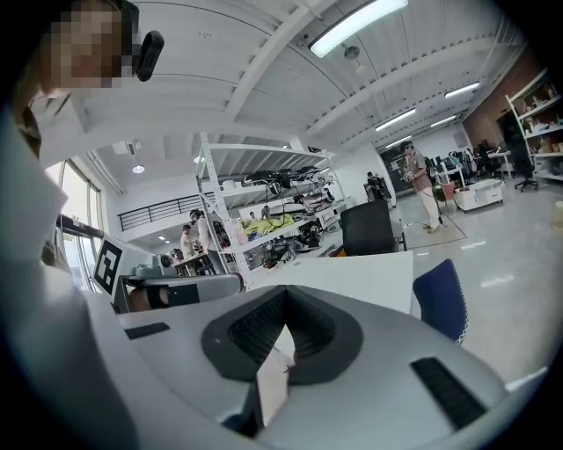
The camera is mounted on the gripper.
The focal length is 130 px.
- range to pixel x=308, y=140 (centimeters): 321
- d(pixel x=328, y=133, pixel x=204, y=278) (centimeters): 426
- pixel x=207, y=122 z-depth (centimeters): 143
- pixel x=350, y=272 distance to camera (centimeters): 58
- pixel x=369, y=214 vs pixel x=328, y=133 farther: pixel x=328, y=133
- Euclidean pixel x=207, y=122–pixel x=350, y=272 (centimeters): 229
